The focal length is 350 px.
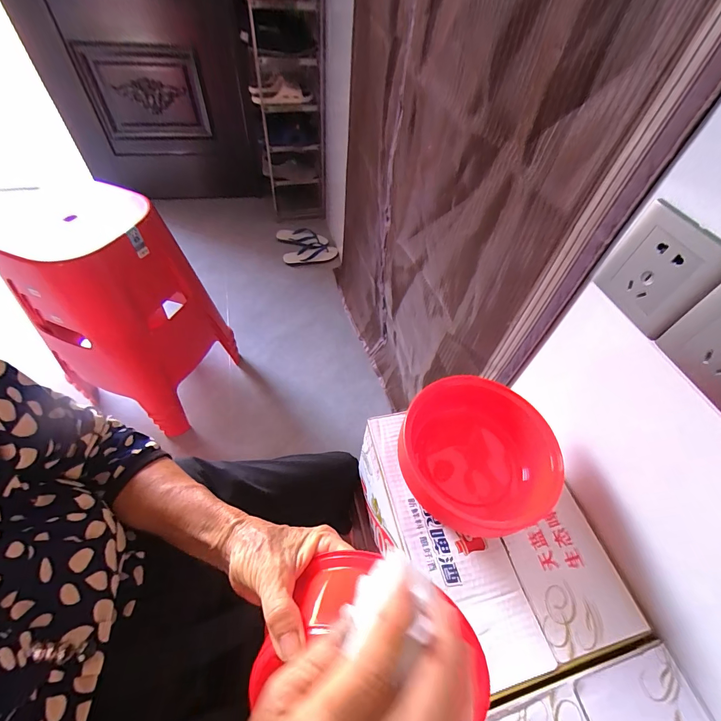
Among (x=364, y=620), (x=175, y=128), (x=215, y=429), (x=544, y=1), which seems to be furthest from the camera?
(x=175, y=128)

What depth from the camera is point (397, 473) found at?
0.438 m

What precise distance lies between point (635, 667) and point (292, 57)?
2000mm

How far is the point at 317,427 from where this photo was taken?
1156 mm

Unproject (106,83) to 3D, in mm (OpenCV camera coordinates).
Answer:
(-1062, -1159, 1453)

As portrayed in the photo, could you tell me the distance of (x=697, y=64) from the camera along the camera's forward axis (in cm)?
25.5

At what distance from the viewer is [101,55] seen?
143.0 cm

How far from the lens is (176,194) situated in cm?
190.3

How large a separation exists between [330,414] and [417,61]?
35.89 inches

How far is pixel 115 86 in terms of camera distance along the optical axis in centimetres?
148.4

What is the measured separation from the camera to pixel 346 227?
4.850ft

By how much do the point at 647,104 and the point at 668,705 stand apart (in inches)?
20.95

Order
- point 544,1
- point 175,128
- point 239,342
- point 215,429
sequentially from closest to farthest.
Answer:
1. point 544,1
2. point 215,429
3. point 239,342
4. point 175,128

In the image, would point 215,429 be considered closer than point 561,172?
No

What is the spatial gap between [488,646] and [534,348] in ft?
1.110

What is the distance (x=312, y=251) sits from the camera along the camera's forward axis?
1.669 m

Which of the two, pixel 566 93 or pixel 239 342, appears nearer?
pixel 566 93

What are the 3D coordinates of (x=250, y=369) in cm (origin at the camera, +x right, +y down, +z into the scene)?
(-39.5, 3.2, 124.4)

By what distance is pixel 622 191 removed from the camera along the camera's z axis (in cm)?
31.8

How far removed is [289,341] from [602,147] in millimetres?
1141

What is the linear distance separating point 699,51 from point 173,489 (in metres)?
0.530

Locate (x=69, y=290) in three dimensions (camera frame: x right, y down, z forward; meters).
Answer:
(-0.599, -0.143, 0.715)

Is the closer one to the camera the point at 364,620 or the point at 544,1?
the point at 364,620
